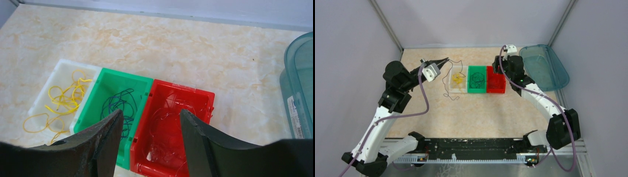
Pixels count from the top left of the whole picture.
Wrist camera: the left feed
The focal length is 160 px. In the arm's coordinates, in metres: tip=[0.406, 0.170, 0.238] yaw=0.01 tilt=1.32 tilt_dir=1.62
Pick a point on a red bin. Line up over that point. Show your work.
Red bin: at (206, 96)
Going straight down, the gripper lands at: (169, 142)
Gap right in the picture ~ 0.078 m
Gap up in the picture ~ 0.070 m
Picture right, in the arm's axes = (cos(yaw), sin(yaw)) = (cos(0.01), sin(0.01)) = (1.000, 0.010)
Picture up, in the arm's axes = (-sin(yaw), cos(yaw)) = (-0.010, 1.000)
Move = gap right * picture right + gap up * picture up = 0.078 * (1.000, 0.010) + 0.070 * (-0.010, 1.000) = (0.077, 0.071) m
Goal = tip + move = (0.406, 0.170) + (0.077, 0.071) = (0.483, 0.241) m
Length of the move = sqrt(0.077**2 + 0.071**2) = 0.105 m
Already lined up (within 0.02 m)? 0.105 >= 0.02, so no
